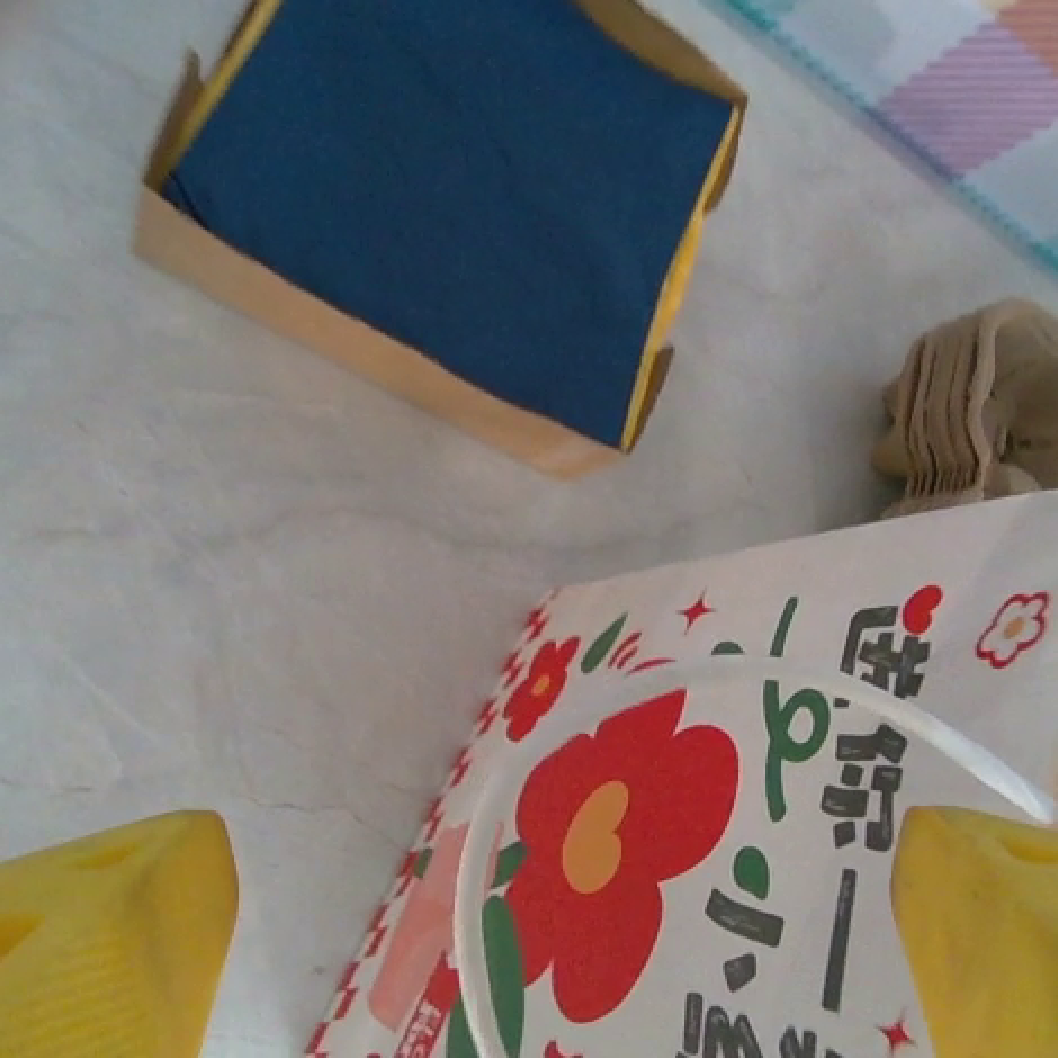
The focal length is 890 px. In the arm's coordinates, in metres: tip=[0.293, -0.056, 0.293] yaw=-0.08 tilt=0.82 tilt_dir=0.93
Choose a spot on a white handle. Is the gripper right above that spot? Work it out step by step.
White handle: at (955, 743)
Where the gripper would land: (190, 757)
Gap right in the image: about 0.091 m
Gap up in the image: about 0.009 m
Image right, in the arm's axes = (cos(yaw), sin(yaw)) = (cos(-0.08), sin(-0.08)) = (0.997, -0.080)
Image up, in the arm's axes = (-sin(yaw), cos(yaw)) = (0.080, 0.997)
Move = gap right * image right + gap up * image up = 0.091 * (0.997, -0.080) + 0.009 * (0.080, 0.997) = (0.091, 0.002) m
Goal = tip + move = (0.293, -0.056) + (0.091, 0.002) = (0.384, -0.054) m
Distance to move = sqrt(0.091^2 + 0.002^2) = 0.091 m
Lined up (within 0.02 m)? 0.091 >= 0.02, so no
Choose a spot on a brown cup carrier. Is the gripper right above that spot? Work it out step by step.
Brown cup carrier: at (989, 370)
Where the gripper would land: (190, 757)
Gap right in the image: about 0.349 m
Gap up in the image: about 0.181 m
Image right, in the arm's axes = (cos(yaw), sin(yaw)) = (cos(-0.08), sin(-0.08)) = (0.997, -0.080)
Image up, in the arm's axes = (-sin(yaw), cos(yaw)) = (0.080, 0.997)
Move = gap right * image right + gap up * image up = 0.349 * (0.997, -0.080) + 0.181 * (0.080, 0.997) = (0.362, 0.153) m
Goal = tip + move = (0.293, -0.056) + (0.362, 0.153) = (0.655, 0.097) m
Distance to move = sqrt(0.362^2 + 0.153^2) = 0.393 m
Lined up (within 0.02 m)? 0.393 >= 0.02, so no
